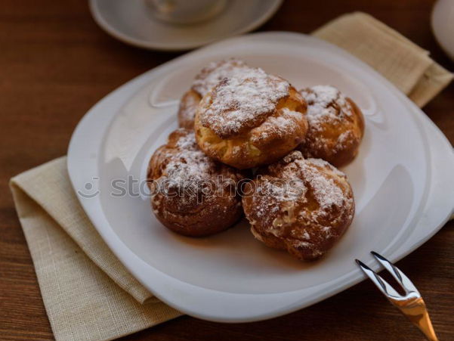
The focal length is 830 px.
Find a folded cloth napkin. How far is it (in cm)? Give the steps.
Location: (94, 267)
Opposite edges: (40, 288), (412, 43)
Size in pixels = √((412 − 40)² + (288 − 43)²) = 445 px
True size ≈ 27.9 cm
Distance from the camera = focal length × true size / size in pixels = 830 × 27.9 / 445 = 52.0 cm
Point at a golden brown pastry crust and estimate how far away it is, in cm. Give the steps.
Location: (299, 206)
Opposite edges: (242, 203), (354, 209)
Size in pixels = √((354 − 242)² + (209 − 203)²) = 112 px
True size ≈ 6.2 cm
Distance from the camera = focal length × true size / size in pixels = 830 × 6.2 / 112 = 45.9 cm
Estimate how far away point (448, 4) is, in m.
0.586
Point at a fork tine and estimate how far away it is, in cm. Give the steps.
Location: (396, 274)
Opposite edges: (372, 251), (420, 296)
Size in pixels = √((420 − 372)² + (296 − 251)²) = 66 px
True size ≈ 3.5 cm
Distance from the camera = focal length × true size / size in pixels = 830 × 3.5 / 66 = 44.0 cm
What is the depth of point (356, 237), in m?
0.476
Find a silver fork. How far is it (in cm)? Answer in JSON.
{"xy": [404, 300], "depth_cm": 43.6}
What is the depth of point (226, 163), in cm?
48.0
